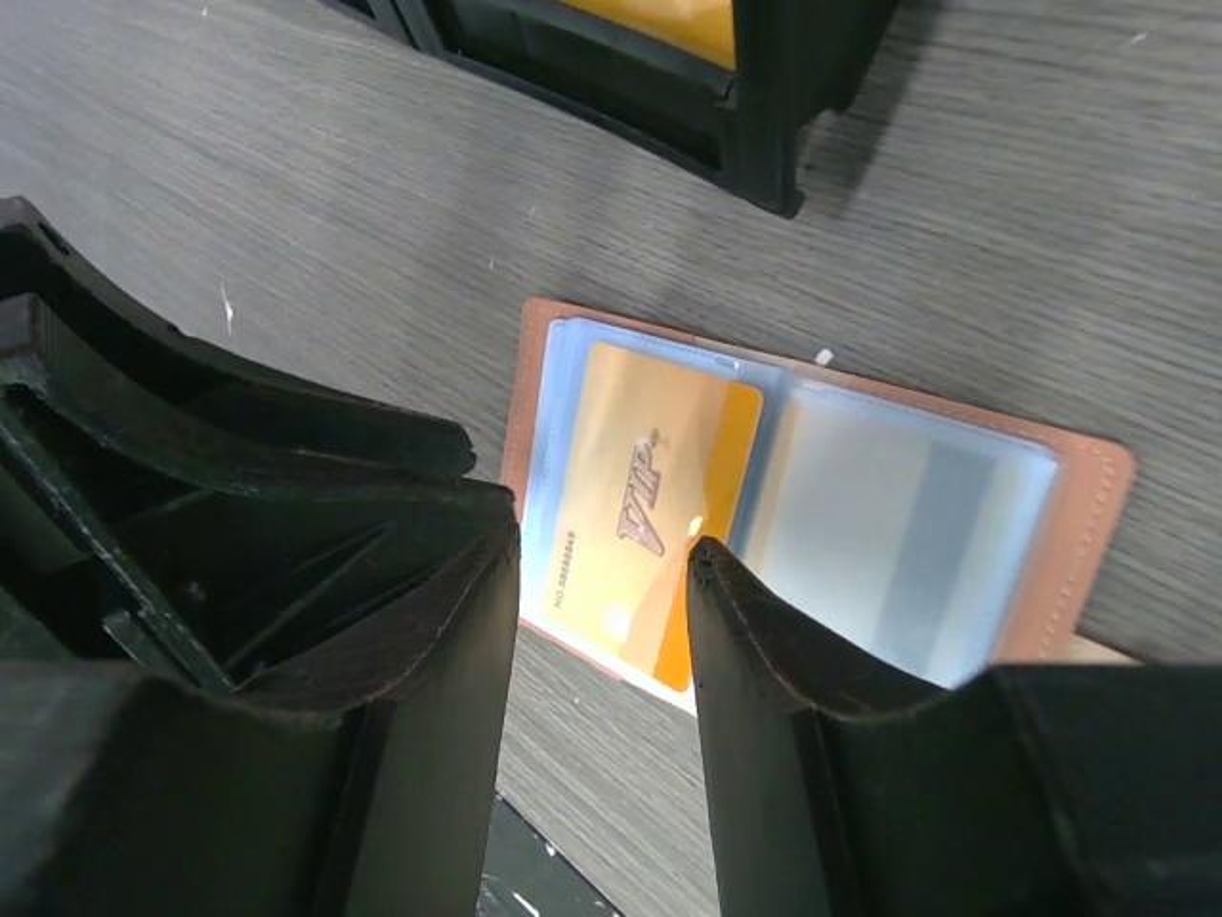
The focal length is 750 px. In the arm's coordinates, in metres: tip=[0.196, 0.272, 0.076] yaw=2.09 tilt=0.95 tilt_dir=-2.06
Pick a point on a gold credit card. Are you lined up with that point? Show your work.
Gold credit card: at (663, 434)
Where the gripper would land if it went straight down: (723, 511)
Gap right in the picture ≈ -0.018 m
Gap up in the picture ≈ 0.018 m
Picture right, in the arm's axes = (cos(yaw), sin(yaw)) = (cos(2.09), sin(2.09)) = (-0.496, 0.868)
Picture up, in the arm's axes = (-sin(yaw), cos(yaw)) = (-0.868, -0.496)
Move = gap right × picture right + gap up × picture up = -0.018 × (-0.496, 0.868) + 0.018 × (-0.868, -0.496) = (-0.007, -0.025) m
Target = tip + move = (0.196, 0.272) + (-0.007, -0.025) = (0.189, 0.247) m
Distance to move = √((-0.007)² + (-0.025)²) = 0.026 m
Lined up (within 0.02 m)? 0.026 ≥ 0.02, so no
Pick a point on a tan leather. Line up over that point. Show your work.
Tan leather: at (1096, 467)
Where the gripper would land if it went straight down: (723, 511)
Gap right in the picture ≈ 0.078 m
Gap up in the picture ≈ 0.016 m
Picture right, in the arm's axes = (cos(yaw), sin(yaw)) = (cos(2.09), sin(2.09)) = (-0.496, 0.868)
Picture up, in the arm's axes = (-sin(yaw), cos(yaw)) = (-0.868, -0.496)
Move = gap right × picture right + gap up × picture up = 0.078 × (-0.496, 0.868) + 0.016 × (-0.868, -0.496) = (-0.053, 0.060) m
Target = tip + move = (0.196, 0.272) + (-0.053, 0.060) = (0.143, 0.332) m
Distance to move = √((-0.053)² + 0.060²) = 0.080 m
Lined up to begin with (within 0.02 m)? 0.080 ≥ 0.02, so no
